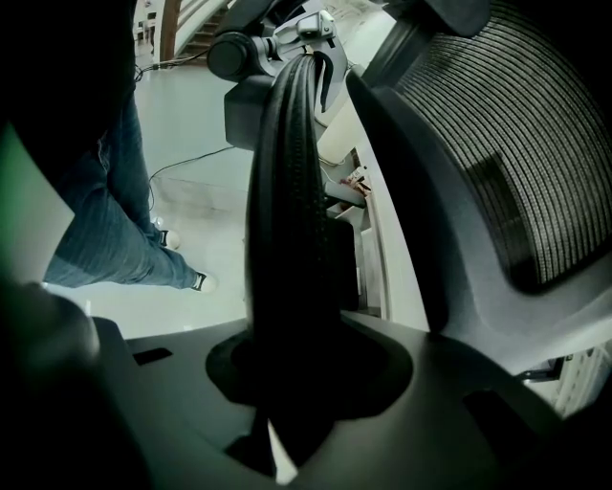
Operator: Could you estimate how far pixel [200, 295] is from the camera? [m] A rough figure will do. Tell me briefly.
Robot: The estimated depth of pixel [200, 295] from the camera is 0.83 m.
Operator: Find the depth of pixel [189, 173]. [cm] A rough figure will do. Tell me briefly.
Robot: From the lens, pixel [189, 173] is about 70 cm away.
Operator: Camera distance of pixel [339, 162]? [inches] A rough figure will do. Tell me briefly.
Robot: The z-distance from the camera to pixel [339, 162] is 50 in.
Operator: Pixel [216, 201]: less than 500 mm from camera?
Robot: nope
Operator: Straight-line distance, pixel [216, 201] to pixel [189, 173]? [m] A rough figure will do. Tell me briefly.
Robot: The 3D distance between pixel [216, 201] and pixel [189, 173] comes to 0.29 m.
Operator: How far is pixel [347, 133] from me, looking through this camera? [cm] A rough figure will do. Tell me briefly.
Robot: Pixel [347, 133] sits 97 cm from the camera.
